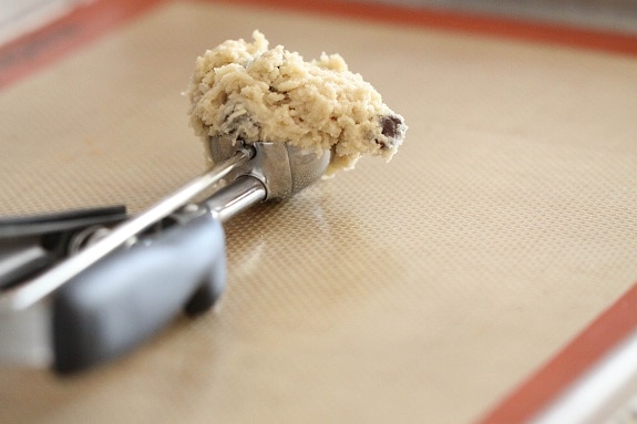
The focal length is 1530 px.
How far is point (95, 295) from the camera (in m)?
0.388
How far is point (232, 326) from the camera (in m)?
0.430
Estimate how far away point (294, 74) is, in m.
0.462
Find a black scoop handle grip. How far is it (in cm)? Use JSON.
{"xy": [139, 293], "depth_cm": 39.6}
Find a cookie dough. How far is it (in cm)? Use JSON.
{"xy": [290, 102], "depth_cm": 46.1}
